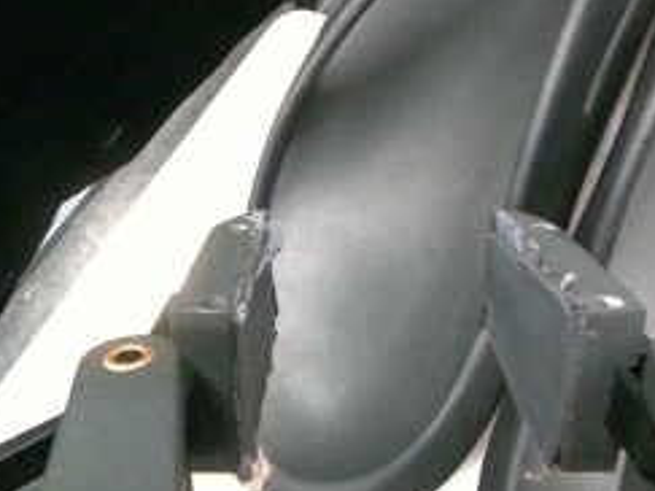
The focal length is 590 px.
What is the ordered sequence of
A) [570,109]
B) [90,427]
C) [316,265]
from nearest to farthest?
[90,427]
[570,109]
[316,265]

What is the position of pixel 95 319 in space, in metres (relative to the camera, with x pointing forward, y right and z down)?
(0.464, -0.183, 0.058)

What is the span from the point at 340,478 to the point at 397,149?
0.109 metres

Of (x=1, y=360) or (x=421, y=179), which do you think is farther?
(x=1, y=360)

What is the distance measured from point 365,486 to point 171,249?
1.113ft

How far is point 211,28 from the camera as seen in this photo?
1.280m

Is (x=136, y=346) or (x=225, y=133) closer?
(x=136, y=346)

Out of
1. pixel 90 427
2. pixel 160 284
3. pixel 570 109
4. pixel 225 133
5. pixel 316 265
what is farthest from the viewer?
pixel 225 133

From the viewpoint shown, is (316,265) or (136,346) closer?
(136,346)

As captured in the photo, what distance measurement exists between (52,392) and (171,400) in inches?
17.40

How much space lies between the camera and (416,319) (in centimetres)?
17.7

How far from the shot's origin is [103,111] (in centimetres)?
122.2

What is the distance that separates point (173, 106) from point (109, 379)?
1338 millimetres

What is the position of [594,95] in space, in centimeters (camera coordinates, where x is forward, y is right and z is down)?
(15.4, 7.1, -4.0)

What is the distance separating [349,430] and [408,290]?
4.6 centimetres

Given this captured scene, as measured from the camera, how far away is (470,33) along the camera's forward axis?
20.5 cm

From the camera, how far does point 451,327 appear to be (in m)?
0.170

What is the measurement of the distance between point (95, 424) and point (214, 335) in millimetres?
18

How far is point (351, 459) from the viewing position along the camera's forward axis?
0.540ft

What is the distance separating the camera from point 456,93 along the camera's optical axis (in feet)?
0.660

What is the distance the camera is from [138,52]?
3.933ft

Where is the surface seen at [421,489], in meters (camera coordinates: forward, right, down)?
(0.158, 0.025, 0.065)

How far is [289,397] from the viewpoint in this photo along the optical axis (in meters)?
0.182
